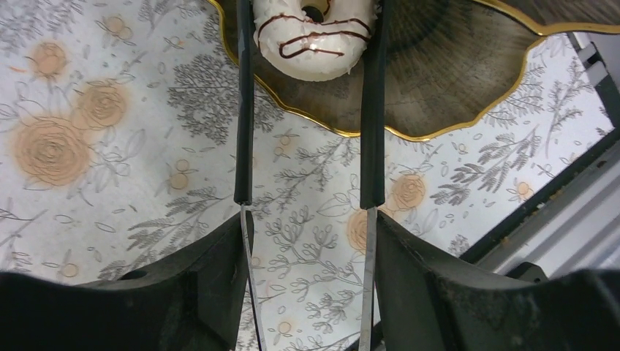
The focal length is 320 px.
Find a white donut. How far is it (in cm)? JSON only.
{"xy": [313, 50], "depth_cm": 12.1}
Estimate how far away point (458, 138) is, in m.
0.25
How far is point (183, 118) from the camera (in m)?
0.21
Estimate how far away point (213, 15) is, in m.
0.21
